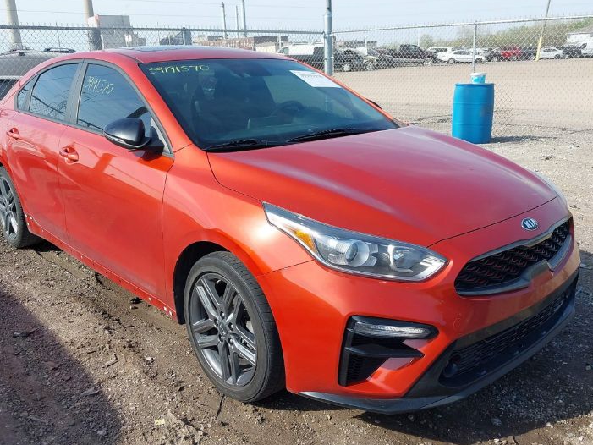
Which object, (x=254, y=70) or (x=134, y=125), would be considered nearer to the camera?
(x=134, y=125)

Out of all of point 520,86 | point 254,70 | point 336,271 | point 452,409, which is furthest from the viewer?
point 520,86

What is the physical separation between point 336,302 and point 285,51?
1338cm

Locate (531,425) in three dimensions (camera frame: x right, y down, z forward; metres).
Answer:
(1.10, 0.95, 2.66)

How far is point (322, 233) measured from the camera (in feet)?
7.65

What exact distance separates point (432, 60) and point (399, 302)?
20945mm

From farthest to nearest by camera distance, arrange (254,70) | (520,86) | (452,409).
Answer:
(520,86) > (254,70) > (452,409)

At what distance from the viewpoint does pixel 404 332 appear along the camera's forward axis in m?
2.21

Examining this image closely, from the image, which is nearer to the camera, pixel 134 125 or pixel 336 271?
pixel 336 271

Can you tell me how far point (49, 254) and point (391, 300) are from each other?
384cm

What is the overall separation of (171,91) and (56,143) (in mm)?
1117

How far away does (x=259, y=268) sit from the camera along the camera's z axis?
95.3 inches

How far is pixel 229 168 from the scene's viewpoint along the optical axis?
9.01 ft

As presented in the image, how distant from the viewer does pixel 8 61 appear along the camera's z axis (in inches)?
387

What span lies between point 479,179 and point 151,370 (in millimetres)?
2059

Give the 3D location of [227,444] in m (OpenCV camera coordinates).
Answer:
(-0.32, 1.02, 2.55)

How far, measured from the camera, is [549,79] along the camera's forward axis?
2345cm

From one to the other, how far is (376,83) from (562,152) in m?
14.8

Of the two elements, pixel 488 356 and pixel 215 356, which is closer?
pixel 488 356

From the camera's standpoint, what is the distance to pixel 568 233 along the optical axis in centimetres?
298

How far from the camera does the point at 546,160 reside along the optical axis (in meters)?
8.00

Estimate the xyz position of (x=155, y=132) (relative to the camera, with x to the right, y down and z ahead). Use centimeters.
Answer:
(-79, -50, 309)

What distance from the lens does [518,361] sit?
2582 mm
